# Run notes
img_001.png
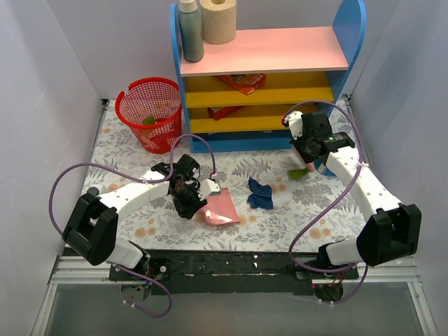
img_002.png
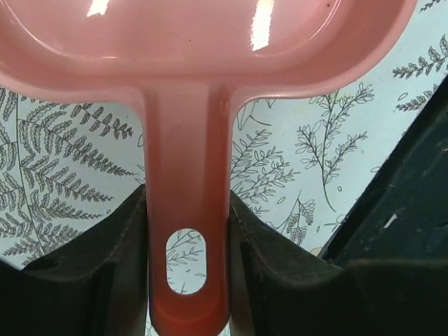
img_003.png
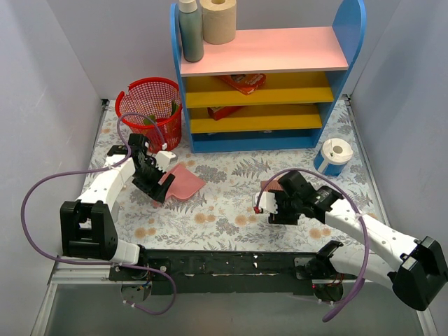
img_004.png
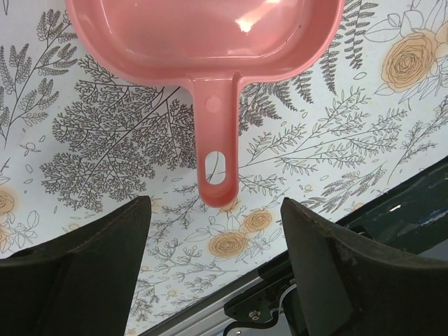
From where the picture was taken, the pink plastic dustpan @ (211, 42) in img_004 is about 6.6 in away.
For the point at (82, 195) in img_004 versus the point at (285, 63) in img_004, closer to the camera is the point at (285, 63) in img_004.
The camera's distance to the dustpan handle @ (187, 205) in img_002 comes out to 4.6 in.
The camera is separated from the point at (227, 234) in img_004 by 10.6 in.
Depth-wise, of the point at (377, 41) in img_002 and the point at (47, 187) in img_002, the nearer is the point at (377, 41) in img_002.
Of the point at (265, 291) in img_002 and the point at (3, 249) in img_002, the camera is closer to the point at (265, 291) in img_002.
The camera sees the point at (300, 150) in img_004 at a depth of 8.8 in.
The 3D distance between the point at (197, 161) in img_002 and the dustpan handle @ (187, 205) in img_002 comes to 0.6 in.
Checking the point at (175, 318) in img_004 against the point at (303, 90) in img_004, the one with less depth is the point at (303, 90) in img_004.
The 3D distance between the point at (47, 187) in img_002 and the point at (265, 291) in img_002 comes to 5.6 in.
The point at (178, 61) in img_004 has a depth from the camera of 6.7 in.
